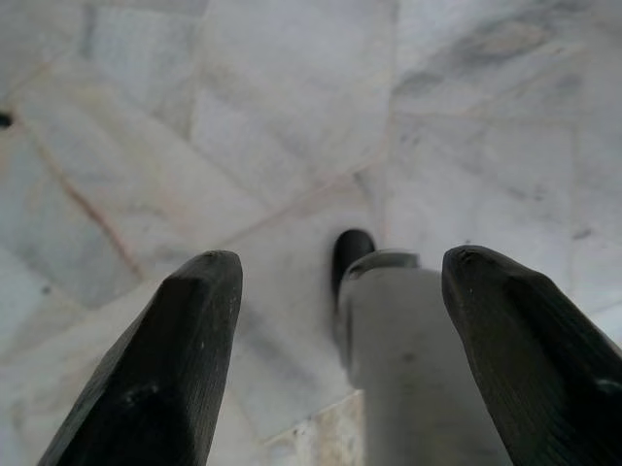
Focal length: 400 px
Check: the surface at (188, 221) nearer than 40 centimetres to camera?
No
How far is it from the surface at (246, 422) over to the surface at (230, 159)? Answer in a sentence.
The surface at (230, 159) lies at a distance from the surface at (246, 422) of about 42.9 centimetres.
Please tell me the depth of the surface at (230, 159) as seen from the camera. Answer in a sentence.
The camera sees the surface at (230, 159) at a depth of 64.9 centimetres.
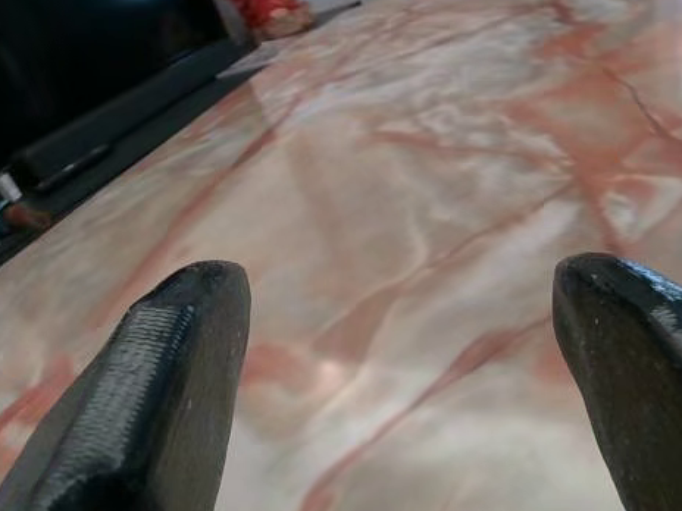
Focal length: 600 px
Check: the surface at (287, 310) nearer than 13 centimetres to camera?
No
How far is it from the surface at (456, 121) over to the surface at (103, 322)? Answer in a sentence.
The surface at (103, 322) lies at a distance from the surface at (456, 121) of about 22.5 centimetres.
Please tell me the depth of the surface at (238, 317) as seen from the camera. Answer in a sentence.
The camera sees the surface at (238, 317) at a depth of 10.0 centimetres.
